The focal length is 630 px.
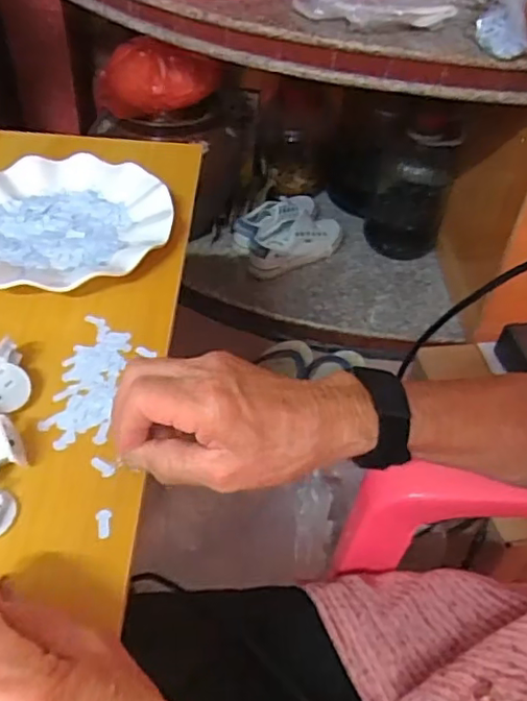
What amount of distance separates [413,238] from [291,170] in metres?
0.328

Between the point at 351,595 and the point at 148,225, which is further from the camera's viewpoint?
the point at 148,225

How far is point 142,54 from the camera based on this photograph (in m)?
1.067

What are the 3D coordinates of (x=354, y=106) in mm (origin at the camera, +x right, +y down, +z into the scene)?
(191, -514, 1274)

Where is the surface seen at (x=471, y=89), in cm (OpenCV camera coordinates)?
(28.0, -35.2, 80.6)

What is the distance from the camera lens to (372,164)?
1364 mm

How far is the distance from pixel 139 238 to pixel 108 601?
30.2 cm

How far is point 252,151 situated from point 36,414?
102.5 cm

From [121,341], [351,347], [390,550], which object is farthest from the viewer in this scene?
[351,347]

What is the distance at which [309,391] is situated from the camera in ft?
1.171

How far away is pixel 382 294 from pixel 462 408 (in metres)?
0.896

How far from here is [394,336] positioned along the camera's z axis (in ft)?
3.870

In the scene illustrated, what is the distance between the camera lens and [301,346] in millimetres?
1200

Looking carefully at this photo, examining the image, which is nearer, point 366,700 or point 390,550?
point 366,700

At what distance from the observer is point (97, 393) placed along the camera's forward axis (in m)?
0.423

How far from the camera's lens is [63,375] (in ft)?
1.426

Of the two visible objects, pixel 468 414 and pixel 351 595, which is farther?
pixel 351 595

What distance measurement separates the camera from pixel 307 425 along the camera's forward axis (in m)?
0.338

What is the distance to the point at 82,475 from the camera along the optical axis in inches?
15.15

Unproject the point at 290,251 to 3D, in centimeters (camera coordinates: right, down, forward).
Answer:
(5.6, -20.1, 126.0)

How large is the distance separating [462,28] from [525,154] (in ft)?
0.826

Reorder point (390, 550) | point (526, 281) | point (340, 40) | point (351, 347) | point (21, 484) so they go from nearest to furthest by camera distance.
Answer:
point (21, 484)
point (390, 550)
point (340, 40)
point (526, 281)
point (351, 347)

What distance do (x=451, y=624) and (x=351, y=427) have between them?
0.176m
